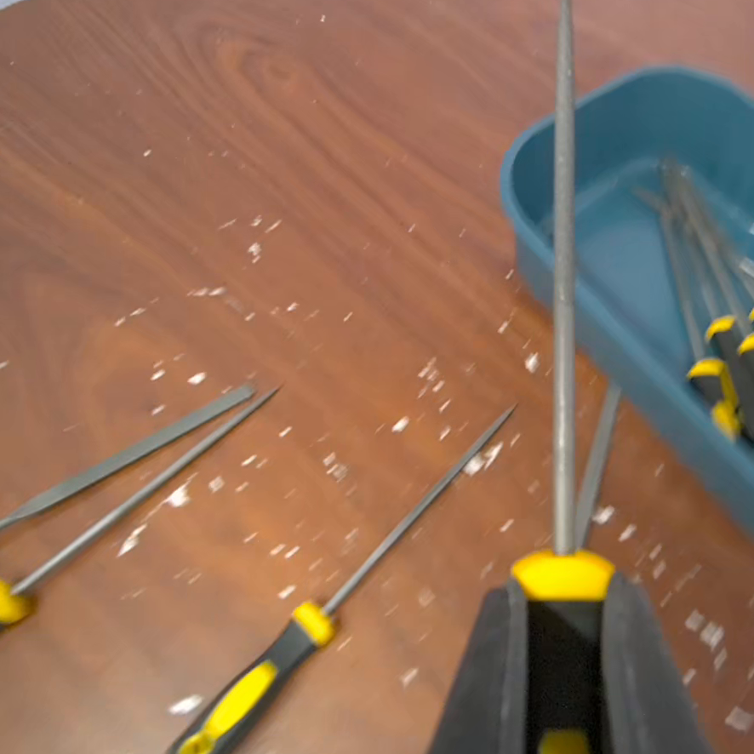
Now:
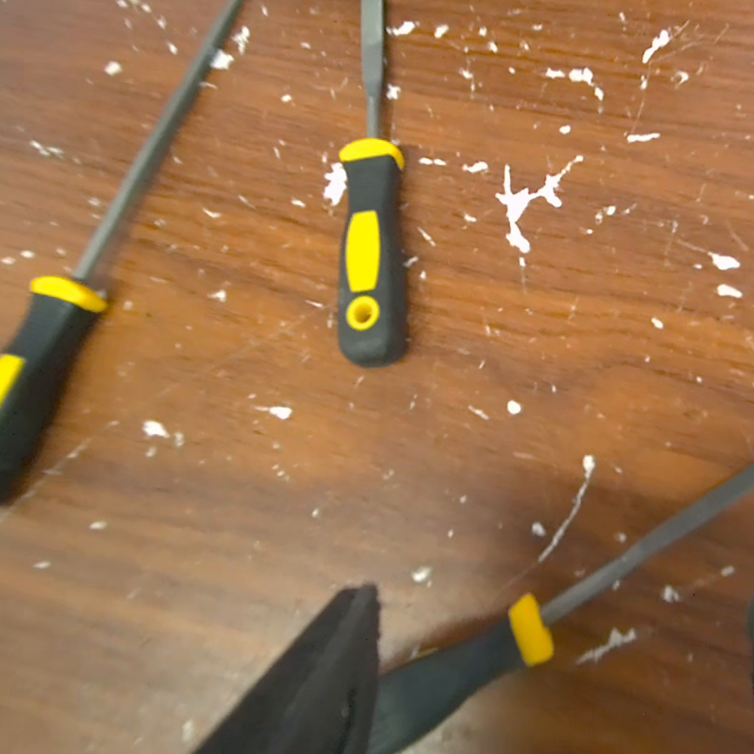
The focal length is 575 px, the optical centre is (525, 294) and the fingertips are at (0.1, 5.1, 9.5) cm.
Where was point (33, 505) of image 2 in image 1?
out of view
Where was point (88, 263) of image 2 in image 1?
[336, 600]
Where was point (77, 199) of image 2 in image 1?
[338, 527]
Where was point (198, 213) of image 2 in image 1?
[414, 593]
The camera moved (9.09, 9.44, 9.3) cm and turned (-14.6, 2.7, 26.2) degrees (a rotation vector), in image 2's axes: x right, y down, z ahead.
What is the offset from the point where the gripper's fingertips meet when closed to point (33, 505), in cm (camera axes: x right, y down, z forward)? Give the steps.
Match in image 1: out of view, so can't triangulate
Depth by eye ≈ 16.1 cm
Right of the camera ≈ -13.9 cm
Down from the camera ≈ 5.5 cm
Offset = (right, down, depth) − fingertips = (-13.9, 5.5, 16.1) − (0.1, 5.1, 9.5) = (-14.0, 0.4, 6.6) cm
Between the fingers? no
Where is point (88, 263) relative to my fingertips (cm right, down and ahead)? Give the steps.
Match in image 1: (336, 600)
Lens distortion: small
Without the rotation = (336, 600) rotated by (14.6, -2.7, -26.2) degrees = (438, 488)
Disparity in x = 438 − 88 = 350 px
Pixels from centre = 438 − 525 = -87 px
Depth = (focal length × move right − pixels from centre × move ahead) / disparity = (575 × 9.09 − (-87) × 9.3) / 350 = (5226.75 − (-809.1)) / 350 = 6035.85 / 350 = 17.2 cm
Right of the camera = (x − centre x) × depth / focal length = (88 − 525) × 17.2 / 575 = -13.1 cm
Down from the camera = (y − centre y) × depth / focal length = (263 − 294) × 17.2 / 575 = -0.9 cm
Offset = (right, down, depth) − fingertips = (-13.1, -0.9, 17.2) − (0.1, 5.1, 9.5) = (-13.2, -6.0, 7.7) cm
Between the fingers? no
